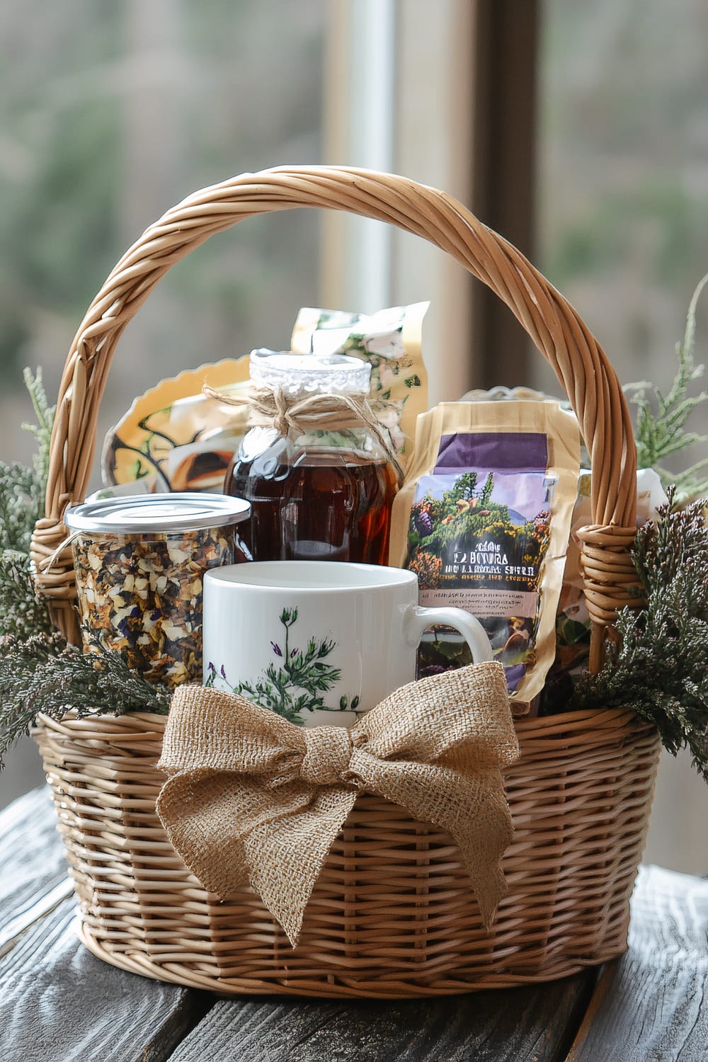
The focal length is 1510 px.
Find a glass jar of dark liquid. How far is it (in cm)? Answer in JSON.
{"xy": [316, 467], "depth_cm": 72.2}
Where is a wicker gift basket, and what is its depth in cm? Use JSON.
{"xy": [377, 849], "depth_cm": 61.7}
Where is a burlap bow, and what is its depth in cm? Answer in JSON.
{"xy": [320, 777], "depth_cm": 60.4}
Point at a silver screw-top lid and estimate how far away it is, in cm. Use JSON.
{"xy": [157, 513], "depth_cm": 67.0}
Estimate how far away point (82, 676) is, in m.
0.651
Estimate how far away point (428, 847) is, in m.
0.628
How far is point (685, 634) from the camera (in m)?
0.644
